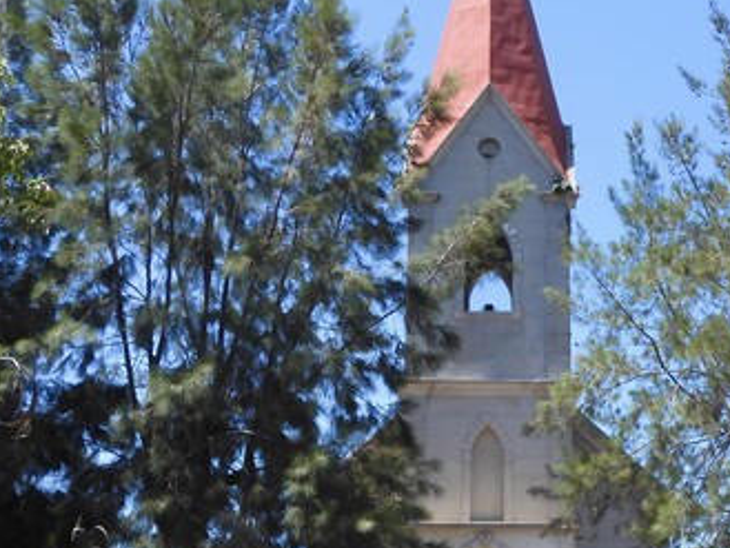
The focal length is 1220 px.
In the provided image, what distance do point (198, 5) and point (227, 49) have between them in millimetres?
765

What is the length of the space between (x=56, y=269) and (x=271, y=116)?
4007 mm

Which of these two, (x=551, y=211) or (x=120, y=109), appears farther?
(x=551, y=211)

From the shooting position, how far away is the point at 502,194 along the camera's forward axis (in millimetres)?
21233

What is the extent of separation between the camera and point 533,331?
27952 mm

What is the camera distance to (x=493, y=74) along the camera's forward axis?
1168 inches

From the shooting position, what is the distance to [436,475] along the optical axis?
1068 inches

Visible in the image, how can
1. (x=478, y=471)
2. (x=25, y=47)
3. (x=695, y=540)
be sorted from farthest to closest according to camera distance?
(x=478, y=471)
(x=25, y=47)
(x=695, y=540)

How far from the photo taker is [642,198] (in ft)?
62.1

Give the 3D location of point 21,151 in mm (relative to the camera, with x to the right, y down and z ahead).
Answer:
(-3383, -1184, 13104)

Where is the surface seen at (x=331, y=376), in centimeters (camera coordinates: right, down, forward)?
(-49, 156, 1879)

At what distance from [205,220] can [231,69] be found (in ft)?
7.75

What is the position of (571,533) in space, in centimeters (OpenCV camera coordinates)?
(415, 525, 2402)

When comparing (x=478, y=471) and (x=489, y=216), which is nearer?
(x=489, y=216)

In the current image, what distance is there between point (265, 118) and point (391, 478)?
5917 mm

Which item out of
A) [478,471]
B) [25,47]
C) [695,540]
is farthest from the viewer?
[478,471]

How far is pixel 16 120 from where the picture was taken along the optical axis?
20483mm

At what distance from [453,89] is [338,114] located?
2559mm

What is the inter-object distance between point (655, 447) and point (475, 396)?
33.0 feet

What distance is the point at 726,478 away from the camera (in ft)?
57.8

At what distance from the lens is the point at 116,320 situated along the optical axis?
19.1m

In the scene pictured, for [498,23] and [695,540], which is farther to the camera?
[498,23]

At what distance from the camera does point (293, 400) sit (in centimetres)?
1838
